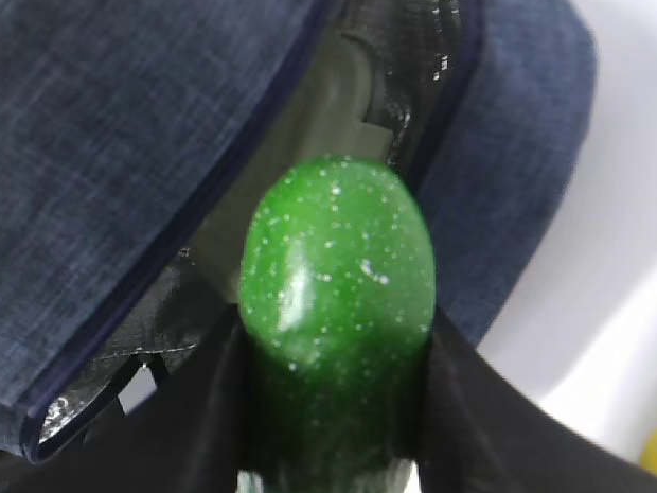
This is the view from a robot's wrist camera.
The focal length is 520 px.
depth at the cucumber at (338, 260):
3.5 in
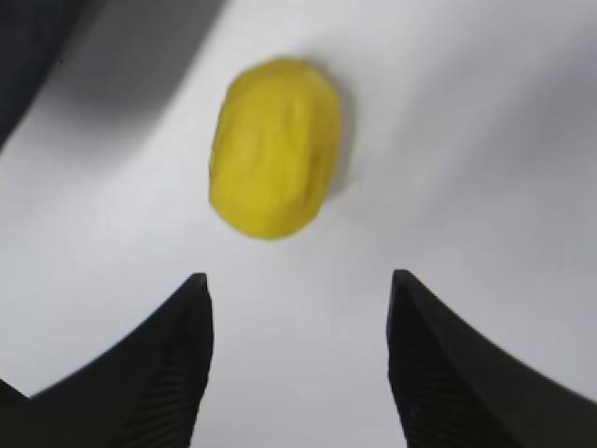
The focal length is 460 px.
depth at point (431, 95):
7.4 in
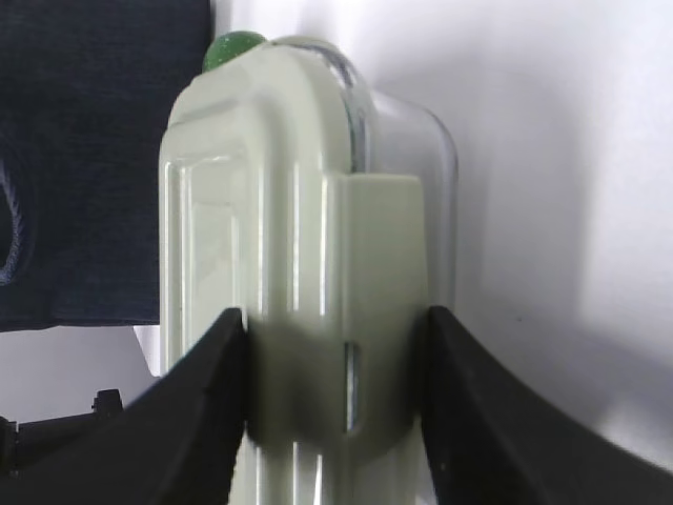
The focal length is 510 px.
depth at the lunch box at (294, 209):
3.7 in
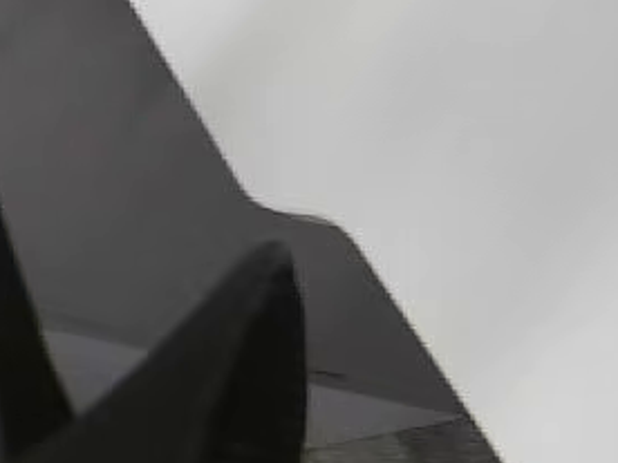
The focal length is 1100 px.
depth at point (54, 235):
31.8 in
